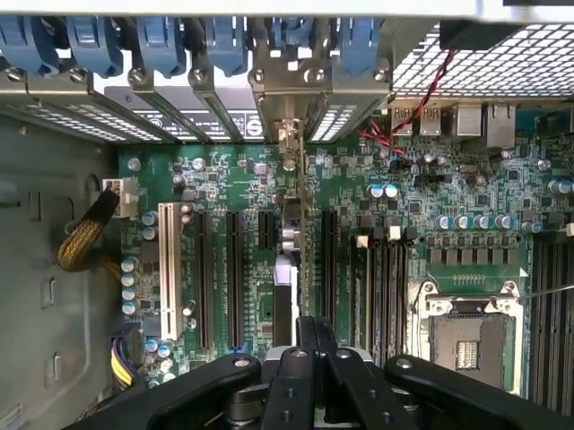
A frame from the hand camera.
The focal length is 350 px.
The camera is separated from pixel (560, 405) by 240 millimeters.
The z-distance from the camera to pixel (136, 166) is 227 millimeters.
In camera coordinates, pixel (410, 254) has a depth of 234 millimeters.
Pixel (267, 210) sits 223 millimeters from the camera.
The offset in depth of pixel (411, 322) relative to pixel (289, 141) is 74 millimeters.
The z-distance from the camera to pixel (544, 179) is 234 millimeters.
distance from pixel (267, 210) to pixel (289, 141) is roughly 71 millimeters
